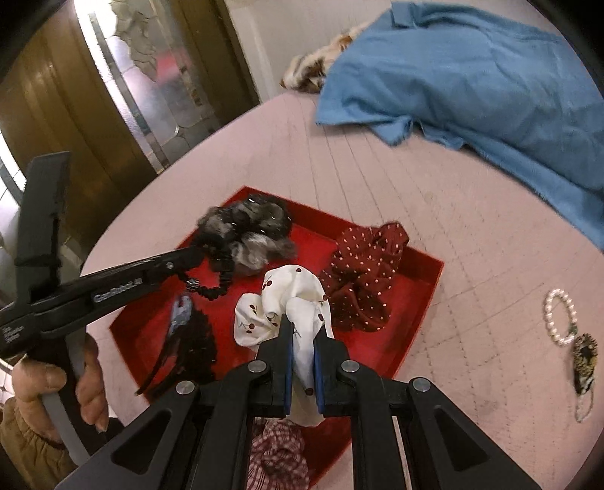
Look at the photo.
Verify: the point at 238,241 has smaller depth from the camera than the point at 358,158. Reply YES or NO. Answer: YES.
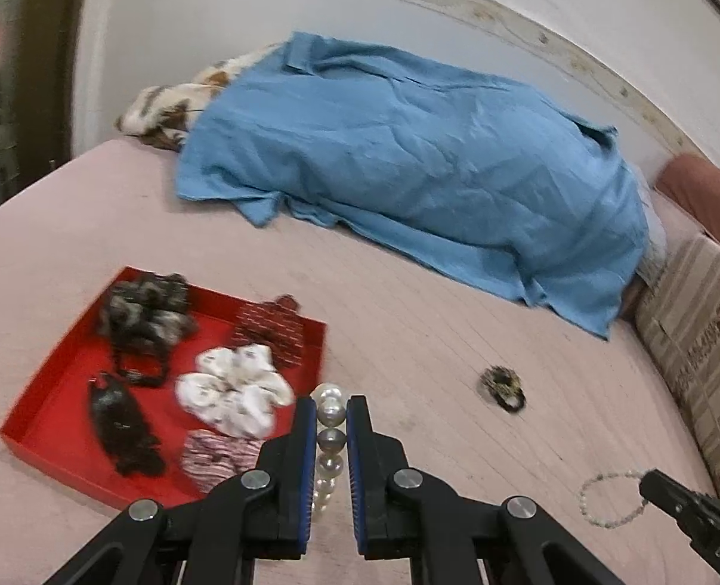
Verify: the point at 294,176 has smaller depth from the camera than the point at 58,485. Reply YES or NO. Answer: NO.
